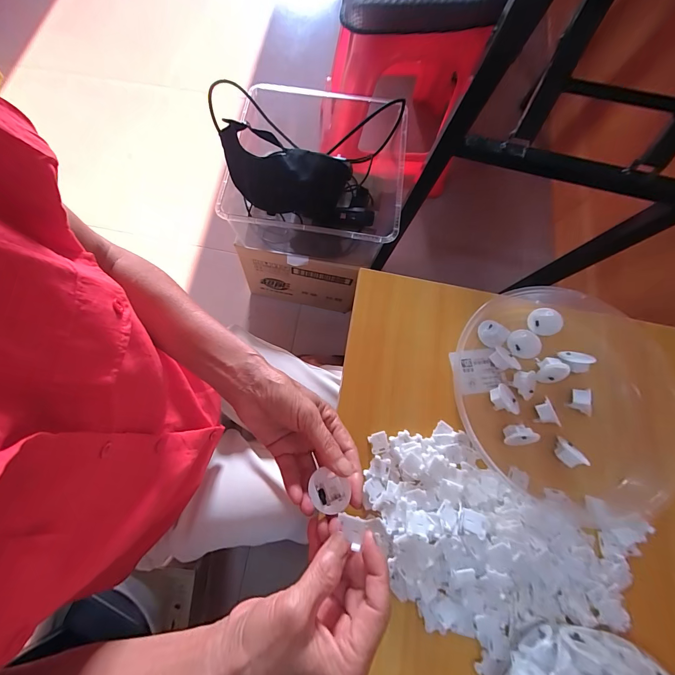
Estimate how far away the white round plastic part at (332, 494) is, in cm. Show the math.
Edge pixels: (327, 468), (327, 515)
Actual span: about 3.8 cm
Span in the image = 515 - 468 = 47 px
Focal length: about 340 px
Depth = focal length * actual span / span in the image = 340 * 3.8 / 47 = 27.5 cm
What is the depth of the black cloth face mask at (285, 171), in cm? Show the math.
Edge pixels: (219, 134), (348, 183)
Actual span: about 22.6 cm
Span in the image = sqrt((348 - 219)^2 + (183 - 134)^2) = 138 px
Depth = focal length * actual span / span in the image = 340 * 22.6 / 138 = 55.7 cm
